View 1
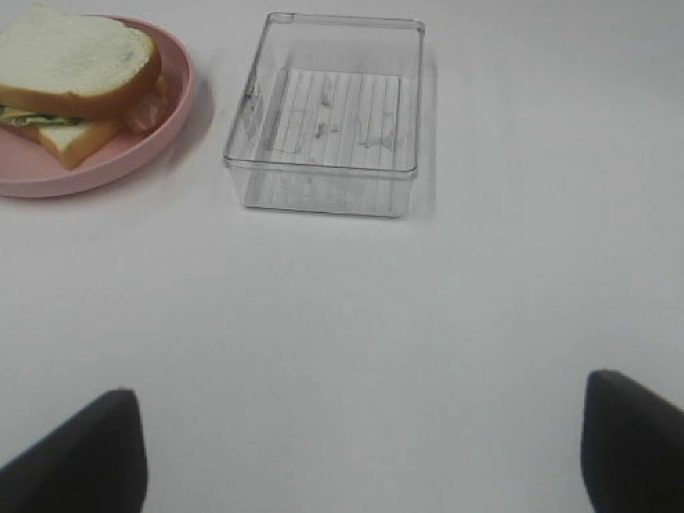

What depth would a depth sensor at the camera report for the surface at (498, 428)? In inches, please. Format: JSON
{"value_in": 14.6}
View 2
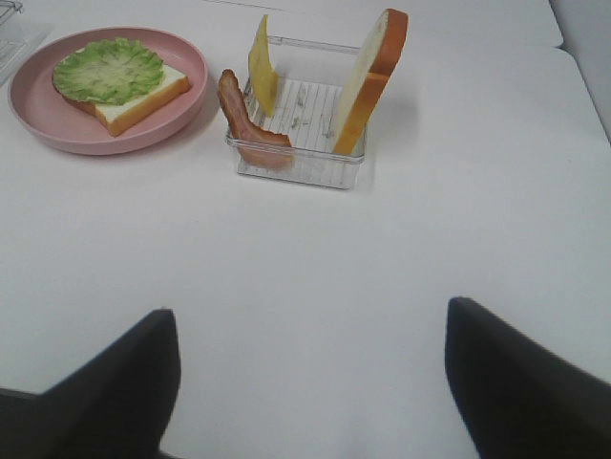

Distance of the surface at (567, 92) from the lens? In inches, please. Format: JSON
{"value_in": 23.7}
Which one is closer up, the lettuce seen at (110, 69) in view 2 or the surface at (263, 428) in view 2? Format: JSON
{"value": "surface at (263, 428) in view 2"}
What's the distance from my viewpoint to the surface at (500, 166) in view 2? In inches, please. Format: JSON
{"value_in": 20.0}
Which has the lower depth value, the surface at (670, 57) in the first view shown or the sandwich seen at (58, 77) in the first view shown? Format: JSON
{"value": "sandwich seen at (58, 77) in the first view shown"}
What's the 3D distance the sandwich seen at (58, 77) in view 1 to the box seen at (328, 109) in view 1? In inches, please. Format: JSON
{"value_in": 8.1}
